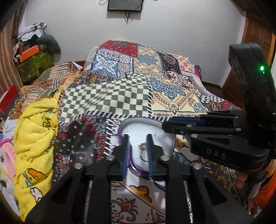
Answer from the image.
### In this picture, how far from the camera is pixel (x=186, y=81)? (in millimetres) No need to be exact.
Looks like 570 millimeters.

### Estimate depth: pixel (x=119, y=98). (in millimetres) No need to be exact.
228 millimeters, roughly.

### Distance of pixel (x=205, y=82) from the lens? (in millimetres) No need to be exact.
Around 1725 millimeters.

### How long would a straight line from pixel (x=159, y=135) to pixel (x=205, y=82) be? (in millimetres) No need to be exact.
Around 2107 millimeters, point to point.

### Give the 3D distance separating pixel (x=70, y=119) and pixel (x=147, y=71). (in millimetres) No need to be exact.
It's about 441 millimeters.

### Does the camera see pixel (x=159, y=135) at a greater distance than pixel (x=147, y=71)? Reply YES or NO.
NO.

### So how far away from us is pixel (x=225, y=112) in this picture? (in millimetres) No need to be exact.
Its depth is about 136 millimeters.

### 400 millimeters — is pixel (x=70, y=119) closer than that to the camera? Reply YES or NO.
YES.

